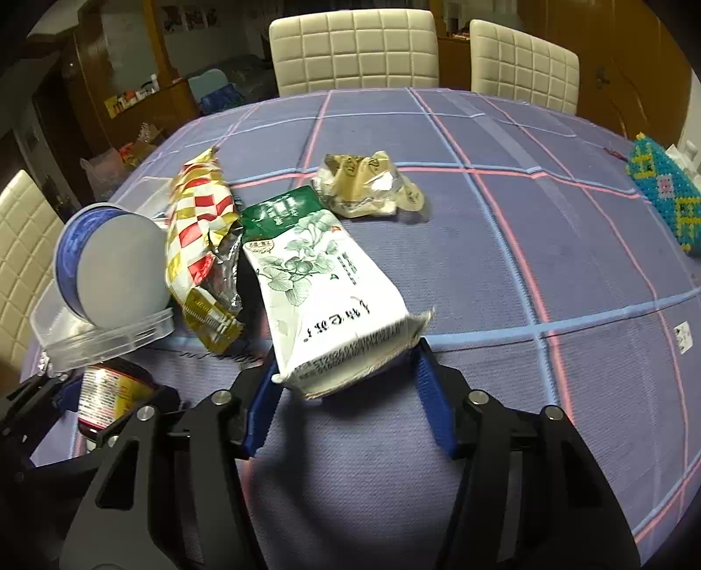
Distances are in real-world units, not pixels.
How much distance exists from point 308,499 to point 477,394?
0.084 m

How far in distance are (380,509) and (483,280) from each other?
0.441 feet

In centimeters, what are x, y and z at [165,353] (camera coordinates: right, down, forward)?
(-11.4, 4.4, 13.5)

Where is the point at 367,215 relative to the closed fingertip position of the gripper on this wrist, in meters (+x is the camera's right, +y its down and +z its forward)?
(0.011, -0.083, 0.055)

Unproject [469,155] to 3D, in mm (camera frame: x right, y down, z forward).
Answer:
(125, -133, 243)

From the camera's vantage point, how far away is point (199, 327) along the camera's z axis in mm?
109

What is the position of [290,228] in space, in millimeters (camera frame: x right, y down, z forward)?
(-29, -26, 130)

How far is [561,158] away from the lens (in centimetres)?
24.8

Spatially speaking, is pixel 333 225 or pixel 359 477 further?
pixel 333 225

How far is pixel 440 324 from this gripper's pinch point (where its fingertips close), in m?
0.048

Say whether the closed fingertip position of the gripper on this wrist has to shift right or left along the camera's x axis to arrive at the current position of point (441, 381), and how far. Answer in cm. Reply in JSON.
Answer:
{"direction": "right", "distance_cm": 3.1}

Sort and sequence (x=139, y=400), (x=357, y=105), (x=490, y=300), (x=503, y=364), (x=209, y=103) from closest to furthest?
(x=139, y=400) → (x=503, y=364) → (x=490, y=300) → (x=357, y=105) → (x=209, y=103)

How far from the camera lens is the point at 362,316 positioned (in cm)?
9.4

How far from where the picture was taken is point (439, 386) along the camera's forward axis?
8.4cm

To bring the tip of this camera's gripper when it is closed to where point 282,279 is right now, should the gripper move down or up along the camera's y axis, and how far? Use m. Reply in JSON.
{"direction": "up", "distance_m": 0.037}

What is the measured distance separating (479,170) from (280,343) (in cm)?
23.8

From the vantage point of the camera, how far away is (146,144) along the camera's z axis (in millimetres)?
1508

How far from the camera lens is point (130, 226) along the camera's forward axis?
105 mm

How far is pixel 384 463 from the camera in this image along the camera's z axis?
0.317 feet

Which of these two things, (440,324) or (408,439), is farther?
(440,324)

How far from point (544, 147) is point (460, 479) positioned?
15.34 inches

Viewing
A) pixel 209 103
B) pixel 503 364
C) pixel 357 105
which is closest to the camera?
pixel 503 364

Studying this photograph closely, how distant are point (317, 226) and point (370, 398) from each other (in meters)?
0.085

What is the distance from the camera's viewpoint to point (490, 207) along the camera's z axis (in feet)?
0.621

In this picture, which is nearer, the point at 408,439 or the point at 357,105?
the point at 408,439

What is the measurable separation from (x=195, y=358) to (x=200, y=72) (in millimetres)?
4302

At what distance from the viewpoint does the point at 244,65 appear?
132.07 inches
